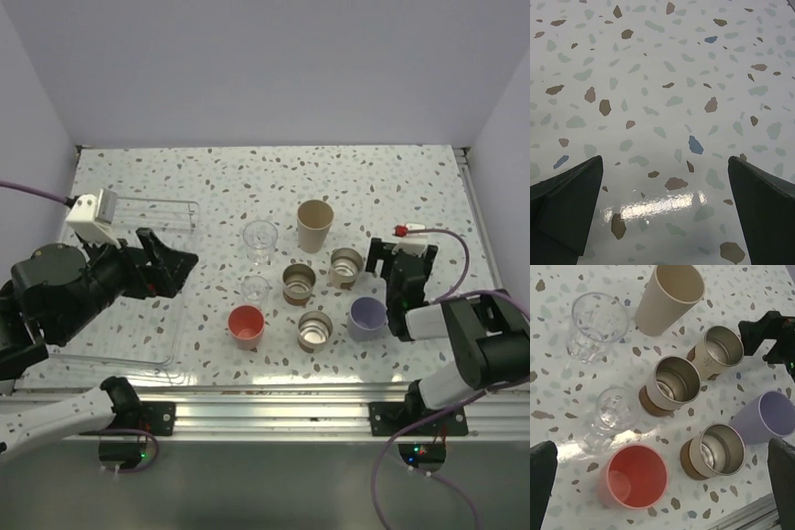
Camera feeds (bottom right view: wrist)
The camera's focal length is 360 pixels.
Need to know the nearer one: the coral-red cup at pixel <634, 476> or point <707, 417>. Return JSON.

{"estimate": "coral-red cup at pixel <634, 476>"}

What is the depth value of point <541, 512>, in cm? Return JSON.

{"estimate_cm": 13.6}

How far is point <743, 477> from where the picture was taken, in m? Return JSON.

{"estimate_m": 0.616}

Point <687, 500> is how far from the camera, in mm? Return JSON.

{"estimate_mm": 560}

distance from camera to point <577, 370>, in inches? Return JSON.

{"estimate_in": 22.1}

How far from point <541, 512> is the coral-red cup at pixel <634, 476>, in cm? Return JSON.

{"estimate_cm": 38.3}

